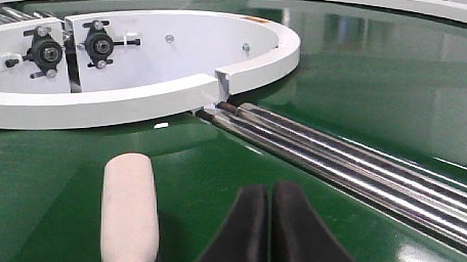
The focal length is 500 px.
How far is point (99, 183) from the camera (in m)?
0.503
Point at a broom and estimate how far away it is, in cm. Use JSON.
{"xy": [129, 224], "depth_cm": 33.9}
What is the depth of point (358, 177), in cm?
51.7
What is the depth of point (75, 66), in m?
1.098
